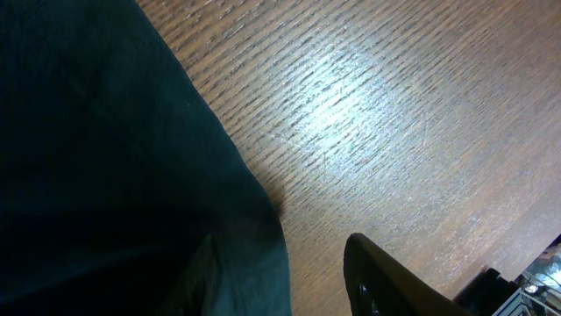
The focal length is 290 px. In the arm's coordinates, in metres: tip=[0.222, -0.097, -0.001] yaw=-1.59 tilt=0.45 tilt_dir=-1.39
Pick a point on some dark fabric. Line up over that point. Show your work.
Dark fabric: at (141, 232)
Spot straight below the gripper: (264, 243)
Error right in the image ≈ -0.039 m
Error up in the image ≈ 0.016 m
Image right, in the arm's axes = (cos(yaw), sin(yaw)) = (cos(-1.59), sin(-1.59)) = (-0.019, -1.000)
Image up, in the arm's axes = (-sin(yaw), cos(yaw)) = (1.000, -0.019)
Move = error right * image right + error up * image up = -0.039 * (-0.019, -1.000) + 0.016 * (1.000, -0.019) = (0.017, 0.039) m
Goal = tip + move = (0.222, -0.097) + (0.017, 0.039) = (0.239, -0.058) m
Distance to move = sqrt(0.017^2 + 0.039^2) = 0.043 m
Lined up to begin with (within 0.02 m)? 0.043 >= 0.02, so no
